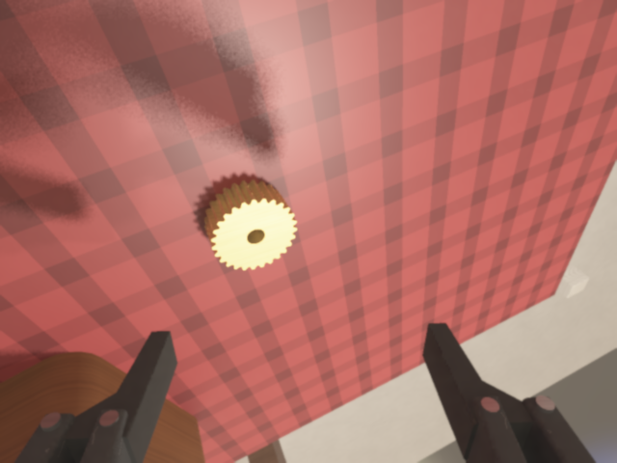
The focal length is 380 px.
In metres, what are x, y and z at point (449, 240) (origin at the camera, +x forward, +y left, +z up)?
(0.298, -0.110, -0.007)

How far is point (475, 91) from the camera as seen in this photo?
0.218 m

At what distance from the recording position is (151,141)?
0.163 m

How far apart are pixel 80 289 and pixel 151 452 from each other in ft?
0.356

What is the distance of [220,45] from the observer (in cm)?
15.1

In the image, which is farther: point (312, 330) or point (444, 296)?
point (444, 296)

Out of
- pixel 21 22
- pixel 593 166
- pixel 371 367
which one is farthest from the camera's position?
pixel 371 367

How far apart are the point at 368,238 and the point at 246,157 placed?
11.0 centimetres

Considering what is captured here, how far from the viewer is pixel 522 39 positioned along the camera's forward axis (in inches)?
8.21

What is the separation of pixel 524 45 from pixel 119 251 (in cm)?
24.3

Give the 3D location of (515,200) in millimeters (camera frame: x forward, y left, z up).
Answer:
(301, -163, 25)

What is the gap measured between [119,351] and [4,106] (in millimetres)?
150

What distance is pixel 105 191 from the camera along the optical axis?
168 millimetres

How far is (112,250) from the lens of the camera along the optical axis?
0.187 metres

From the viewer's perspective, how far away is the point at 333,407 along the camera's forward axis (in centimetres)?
39.9

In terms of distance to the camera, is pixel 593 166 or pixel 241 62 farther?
pixel 593 166

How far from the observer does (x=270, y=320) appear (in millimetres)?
269

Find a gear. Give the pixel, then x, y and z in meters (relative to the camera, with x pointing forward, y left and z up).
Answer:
(246,216), at (0.183, 0.030, 0.007)
